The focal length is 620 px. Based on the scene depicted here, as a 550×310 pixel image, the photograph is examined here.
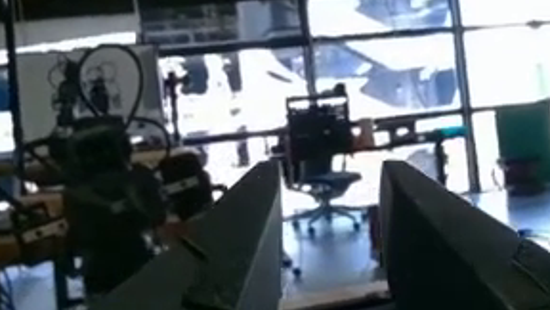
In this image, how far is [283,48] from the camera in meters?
4.13

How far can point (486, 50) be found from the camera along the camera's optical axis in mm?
4330

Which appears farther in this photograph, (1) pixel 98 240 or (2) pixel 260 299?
(1) pixel 98 240

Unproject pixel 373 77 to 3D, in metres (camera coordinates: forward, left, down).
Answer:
(4.238, -0.678, -0.535)

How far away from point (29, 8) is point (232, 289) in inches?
168.01

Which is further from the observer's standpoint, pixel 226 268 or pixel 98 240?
pixel 98 240

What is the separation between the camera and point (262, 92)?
409.2 centimetres

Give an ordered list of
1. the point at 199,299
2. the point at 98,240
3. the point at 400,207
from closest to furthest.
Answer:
the point at 199,299, the point at 400,207, the point at 98,240

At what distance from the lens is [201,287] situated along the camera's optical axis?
0.215 ft

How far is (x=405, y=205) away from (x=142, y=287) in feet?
0.14

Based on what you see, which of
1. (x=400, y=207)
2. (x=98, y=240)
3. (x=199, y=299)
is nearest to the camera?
(x=199, y=299)

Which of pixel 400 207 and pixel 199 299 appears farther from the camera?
pixel 400 207

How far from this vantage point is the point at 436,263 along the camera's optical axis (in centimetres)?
8.1

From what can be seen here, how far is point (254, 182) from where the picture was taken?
0.10 metres

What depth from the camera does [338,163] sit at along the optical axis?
11.600ft

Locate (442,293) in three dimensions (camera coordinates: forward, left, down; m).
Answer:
(0.080, -0.021, 0.017)

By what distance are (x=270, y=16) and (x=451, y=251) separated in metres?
4.17

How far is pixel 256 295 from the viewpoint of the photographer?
0.07 meters

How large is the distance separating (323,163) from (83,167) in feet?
9.61

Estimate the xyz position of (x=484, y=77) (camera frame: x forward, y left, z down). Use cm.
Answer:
(431.6, -147.4, -54.6)

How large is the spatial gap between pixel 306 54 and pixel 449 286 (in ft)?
13.62

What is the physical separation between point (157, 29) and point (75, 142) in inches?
138.21

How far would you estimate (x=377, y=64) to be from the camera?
13.929ft
